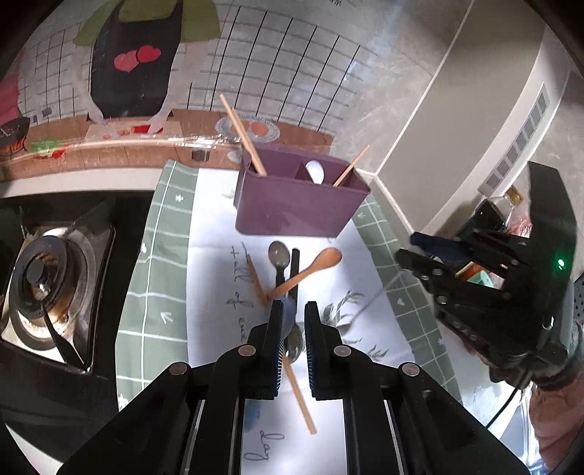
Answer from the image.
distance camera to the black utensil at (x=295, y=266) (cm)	31.5
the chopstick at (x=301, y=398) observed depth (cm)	20.2
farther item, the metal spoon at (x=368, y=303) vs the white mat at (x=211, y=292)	metal spoon
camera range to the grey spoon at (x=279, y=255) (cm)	31.8
